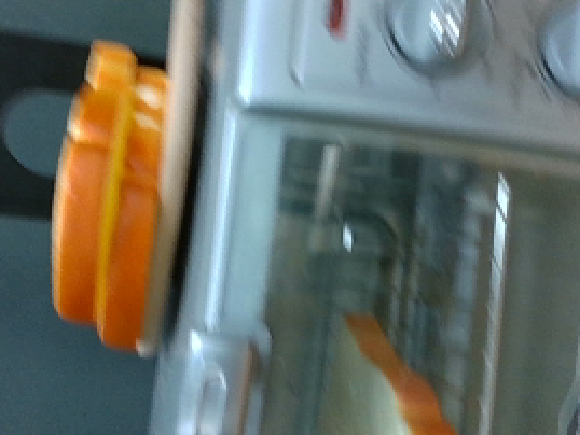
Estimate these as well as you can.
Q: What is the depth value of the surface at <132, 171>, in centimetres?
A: 31.4 cm.
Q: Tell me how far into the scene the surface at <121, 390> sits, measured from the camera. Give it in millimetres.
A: 601 mm.
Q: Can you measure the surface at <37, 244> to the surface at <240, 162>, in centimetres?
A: 35.0 cm.
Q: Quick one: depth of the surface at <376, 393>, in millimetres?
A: 310 mm.
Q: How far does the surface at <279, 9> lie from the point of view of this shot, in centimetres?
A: 26.0 cm.
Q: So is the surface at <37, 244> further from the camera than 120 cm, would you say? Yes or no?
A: No.
